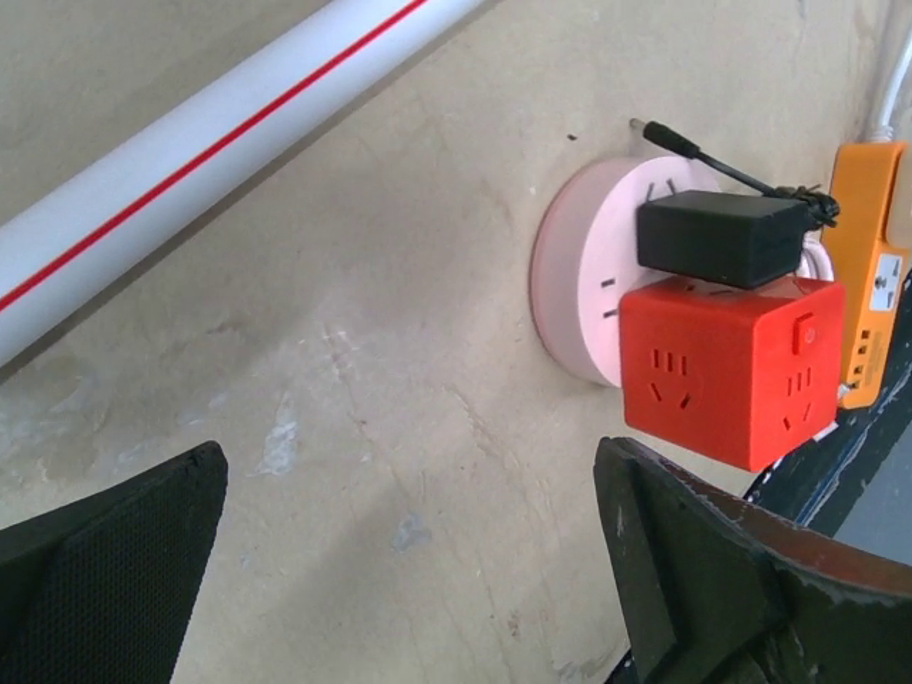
Need the left-right offset of the orange power strip at column 868, row 262 wrt the fingertips. A rough figure will do. Reply in plain English. -> 248 millimeters to the right to line up with the orange power strip at column 868, row 262.
Need the left-right offset of the pink round socket at column 587, row 271 wrt the fingertips. A rough figure will do. Reply in plain English. -> 60 millimeters to the right to line up with the pink round socket at column 587, row 271.
Need the left-right offset of the red socket block at column 730, row 352 wrt the fingertips. A rough figure will do. Reply in plain English. -> 103 millimeters to the right to line up with the red socket block at column 730, row 352.
Suppose you drive the end effector forward by 400 millimeters. Would you still come up short of the orange power strip at column 868, row 262? -> nope
depth of the red socket block at column 730, row 352
A rough figure will do. Reply in plain English. -> Its depth is about 209 millimeters.
How far forward is the pink round socket at column 587, row 271, measured from the fingertips along where the gripper points? A rough figure will do. Reply in plain English. -> Roughly 97 millimeters.
